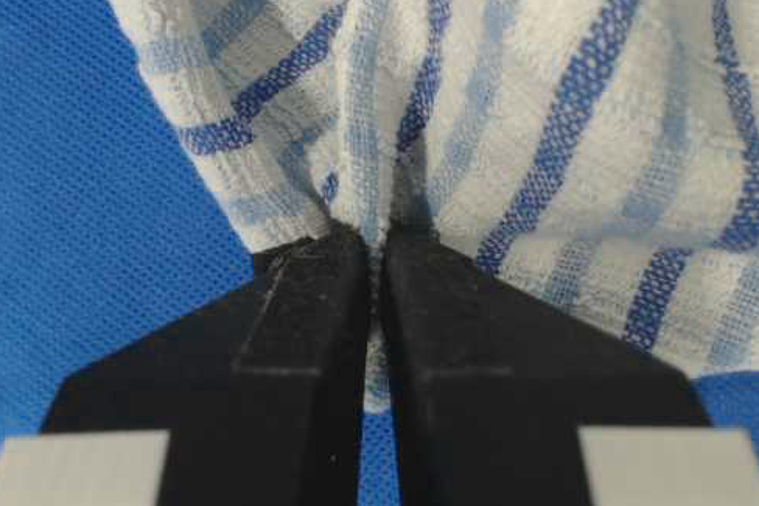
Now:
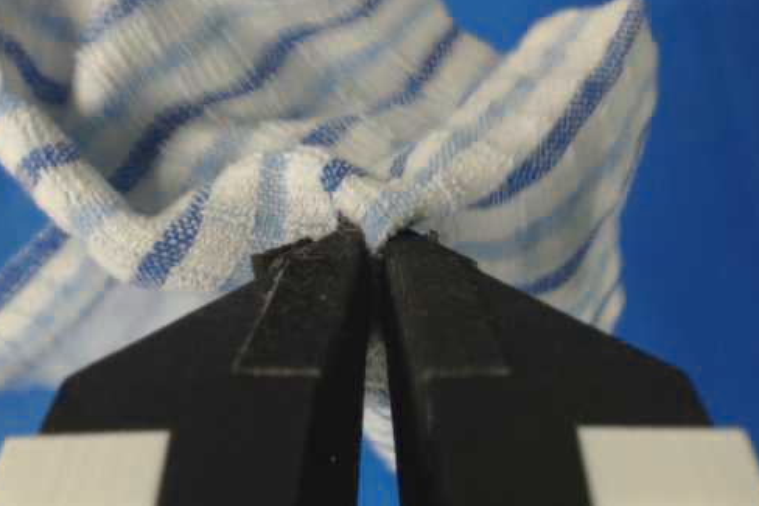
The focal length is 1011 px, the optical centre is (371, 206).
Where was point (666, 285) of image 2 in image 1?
out of view
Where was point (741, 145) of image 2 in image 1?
out of view
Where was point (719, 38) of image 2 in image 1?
out of view
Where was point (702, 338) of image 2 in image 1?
out of view
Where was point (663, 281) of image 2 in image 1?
out of view
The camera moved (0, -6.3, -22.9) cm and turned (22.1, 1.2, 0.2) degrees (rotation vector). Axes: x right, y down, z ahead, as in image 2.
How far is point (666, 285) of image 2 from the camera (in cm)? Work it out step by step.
In image 1: out of view, so can't triangulate
Depth by eye ≈ 41.3 cm
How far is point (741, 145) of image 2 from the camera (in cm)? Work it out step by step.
In image 1: out of view, so can't triangulate
Depth by eye ≈ 43.5 cm
